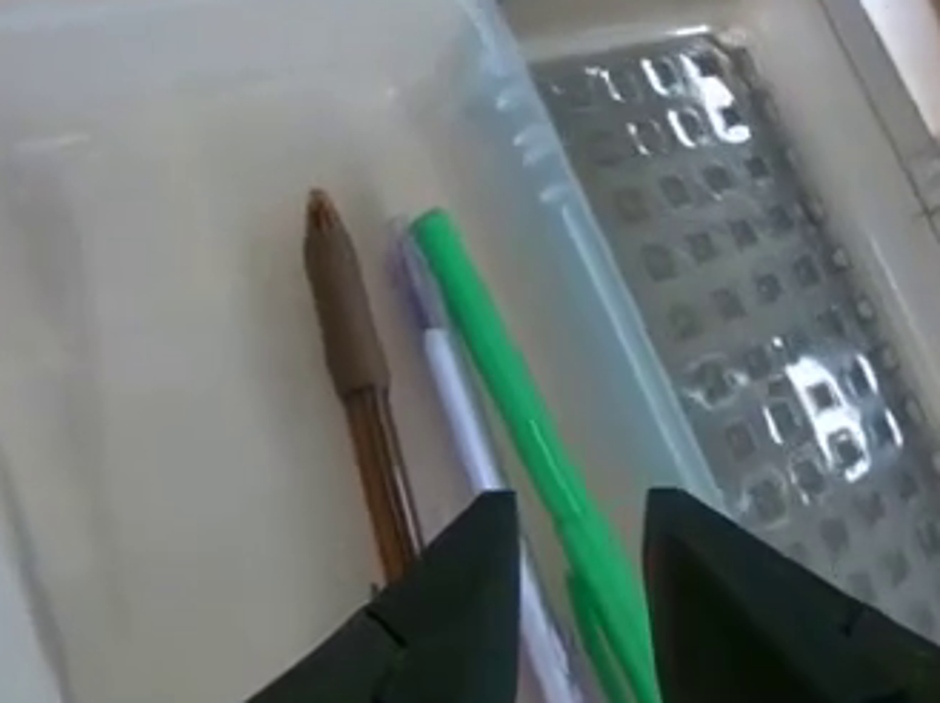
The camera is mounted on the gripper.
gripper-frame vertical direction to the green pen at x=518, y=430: down
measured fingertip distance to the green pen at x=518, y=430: 95 millimetres
